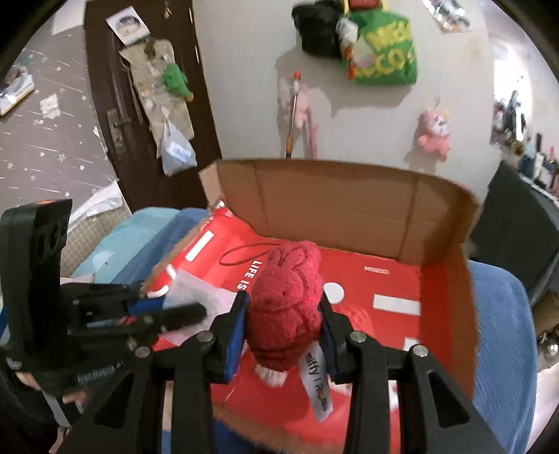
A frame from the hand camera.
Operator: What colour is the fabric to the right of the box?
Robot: Blue
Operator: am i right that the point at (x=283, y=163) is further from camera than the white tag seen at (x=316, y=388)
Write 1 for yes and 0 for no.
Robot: 1
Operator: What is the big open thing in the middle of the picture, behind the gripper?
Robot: A cardboard box
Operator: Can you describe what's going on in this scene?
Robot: A gripper with dark fingers is holding a reddish, yarn-like bundle in front of an open cardboard box with a red interior. The box rests on blue fabric in a cluttered room. Behind it are a pale wall with colourful items hanging on it and a dark door with things hung on it.
